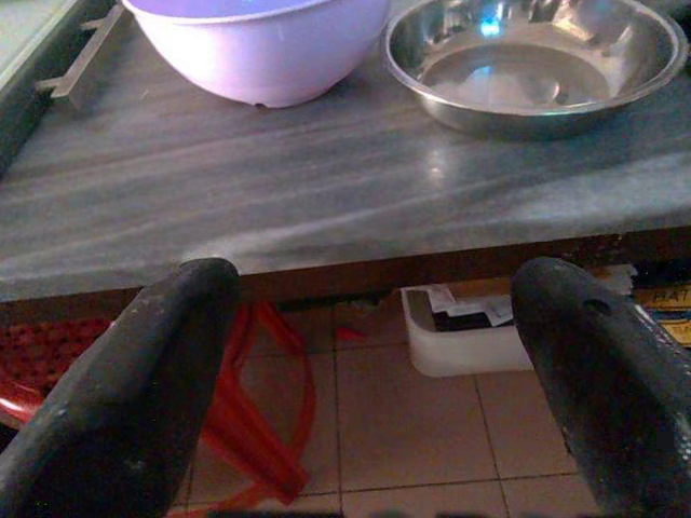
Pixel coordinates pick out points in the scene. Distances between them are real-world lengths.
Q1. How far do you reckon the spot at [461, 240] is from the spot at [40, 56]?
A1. From the spot at [461, 240] to the spot at [40, 56] it is 29.4cm.

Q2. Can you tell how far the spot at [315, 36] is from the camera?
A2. The z-distance from the camera to the spot at [315, 36] is 19.0cm.

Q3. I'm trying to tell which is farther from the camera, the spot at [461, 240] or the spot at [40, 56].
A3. As for the spot at [461, 240] and the spot at [40, 56], the farther away is the spot at [40, 56].

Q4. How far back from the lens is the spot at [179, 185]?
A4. The distance between the camera and the spot at [179, 185] comes out to 21.2cm.

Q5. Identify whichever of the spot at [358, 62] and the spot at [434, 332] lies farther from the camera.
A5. Checking the spot at [358, 62] against the spot at [434, 332], the farther from the camera turns out to be the spot at [434, 332].

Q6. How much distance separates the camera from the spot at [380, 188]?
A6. The range from the camera to the spot at [380, 188] is 19.5cm.

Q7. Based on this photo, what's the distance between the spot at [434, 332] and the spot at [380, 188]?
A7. Going straight from the spot at [434, 332] to the spot at [380, 188] covers 54.9cm.

